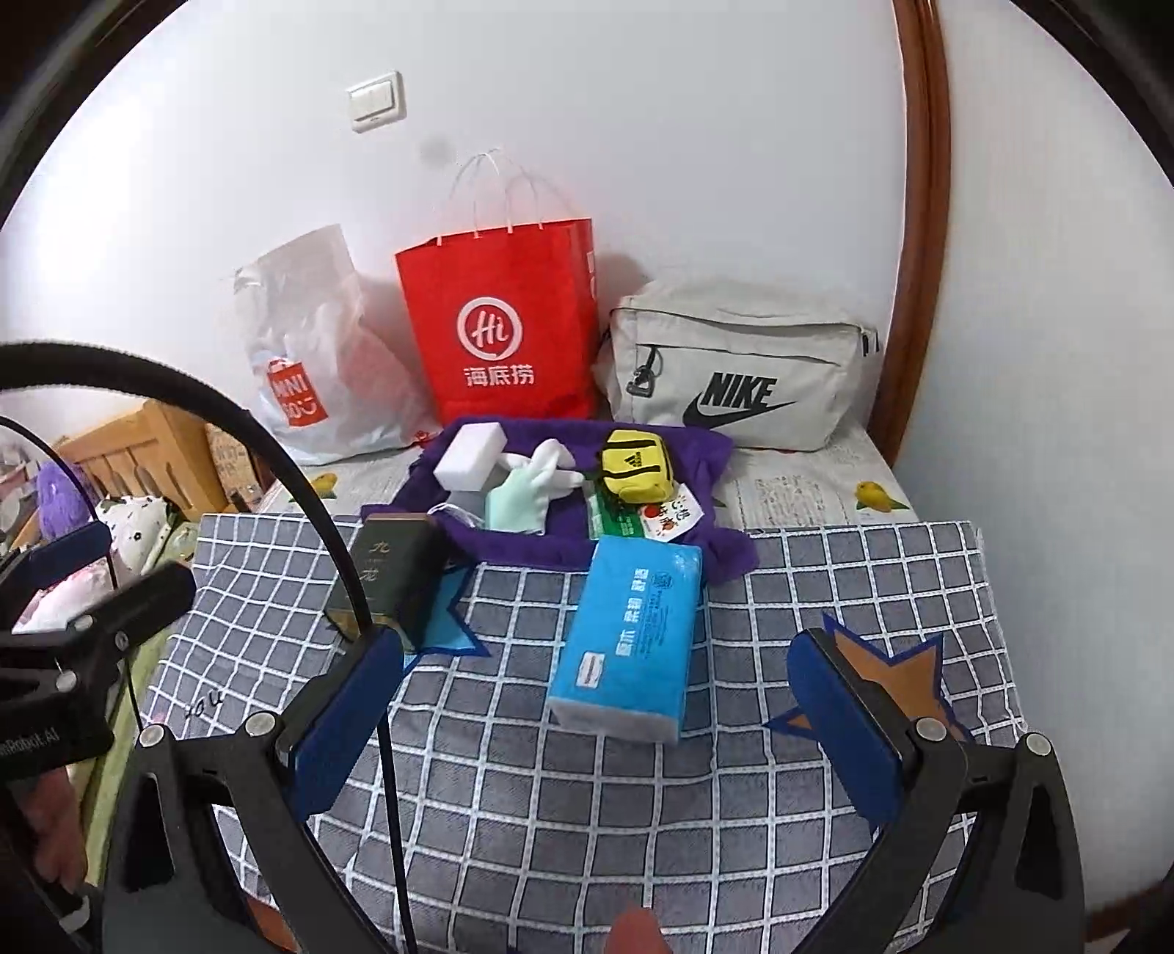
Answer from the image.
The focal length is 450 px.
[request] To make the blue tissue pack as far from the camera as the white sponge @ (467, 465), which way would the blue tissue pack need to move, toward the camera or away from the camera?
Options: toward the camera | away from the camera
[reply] away from the camera
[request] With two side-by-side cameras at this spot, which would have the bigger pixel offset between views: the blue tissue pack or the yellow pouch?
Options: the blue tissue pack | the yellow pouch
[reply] the blue tissue pack
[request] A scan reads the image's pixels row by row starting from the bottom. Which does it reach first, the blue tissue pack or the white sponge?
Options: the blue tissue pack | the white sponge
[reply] the blue tissue pack
